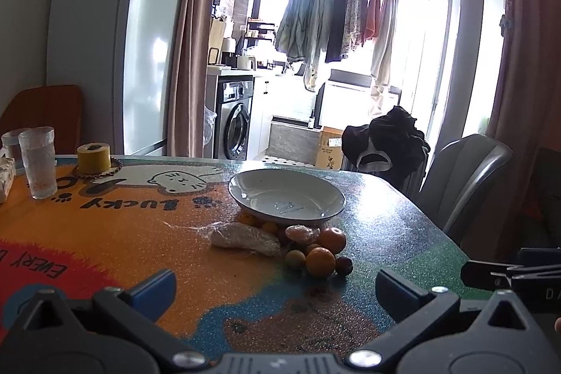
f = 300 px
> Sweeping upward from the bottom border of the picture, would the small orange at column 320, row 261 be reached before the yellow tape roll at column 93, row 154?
Yes
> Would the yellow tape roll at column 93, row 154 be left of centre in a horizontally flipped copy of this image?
No
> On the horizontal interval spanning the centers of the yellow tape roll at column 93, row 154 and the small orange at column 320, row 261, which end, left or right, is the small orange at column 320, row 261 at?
Right
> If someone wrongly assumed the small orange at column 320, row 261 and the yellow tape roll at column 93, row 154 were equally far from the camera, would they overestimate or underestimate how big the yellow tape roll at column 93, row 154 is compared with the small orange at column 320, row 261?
Underestimate
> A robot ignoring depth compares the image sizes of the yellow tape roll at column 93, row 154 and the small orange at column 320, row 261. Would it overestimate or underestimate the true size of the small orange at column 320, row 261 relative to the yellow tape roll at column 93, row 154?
Overestimate
